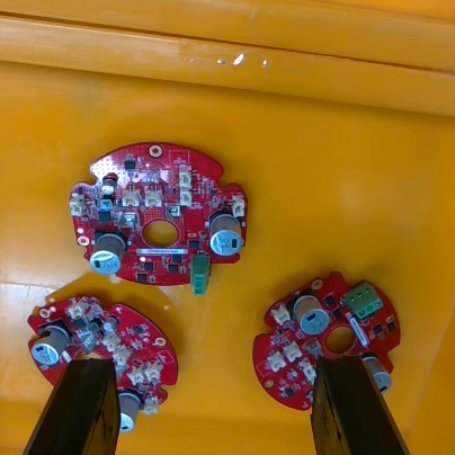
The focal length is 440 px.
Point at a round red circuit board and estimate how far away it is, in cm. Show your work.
Location: (142, 359)
Endpoints: (31, 327), (177, 371)
Apparent size = √((177 − 31)² + (371 − 327)²) = 152 px
Actual size ≈ 9.0 cm
Depth = focal length × actual size / apparent size = 440 × 9.0 / 152 = 26.1 cm
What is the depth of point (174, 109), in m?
0.22
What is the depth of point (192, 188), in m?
0.22
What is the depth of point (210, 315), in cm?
26.4
